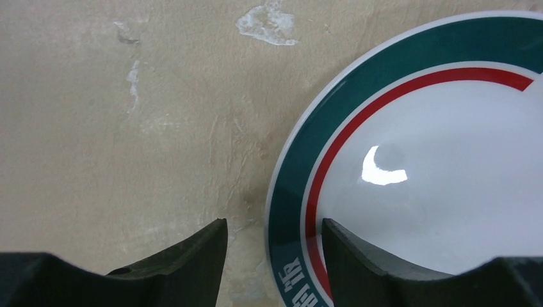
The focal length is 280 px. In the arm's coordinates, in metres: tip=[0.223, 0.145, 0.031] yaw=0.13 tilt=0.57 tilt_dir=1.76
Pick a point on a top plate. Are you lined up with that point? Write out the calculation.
Top plate: pixel (410, 162)
Where the gripper would land: (272, 225)
Error right in the image ≈ 0.076 m
Error up in the image ≈ 0.030 m
Image right, in the arm's axes = (cos(yaw), sin(yaw)) = (cos(0.13), sin(0.13)) = (0.992, 0.130)
Image up, in the arm's axes = (-sin(yaw), cos(yaw)) = (-0.130, 0.992)
Move = error right × image right + error up × image up = 0.076 × (0.992, 0.130) + 0.030 × (-0.130, 0.992) = (0.071, 0.040) m
New position = tip + move = (0.223, 0.145) + (0.071, 0.040) = (0.294, 0.185) m
Distance to move = √(0.071² + 0.040²) = 0.081 m
Lined up (within 0.02 m)? 0.081 ≥ 0.02, so no
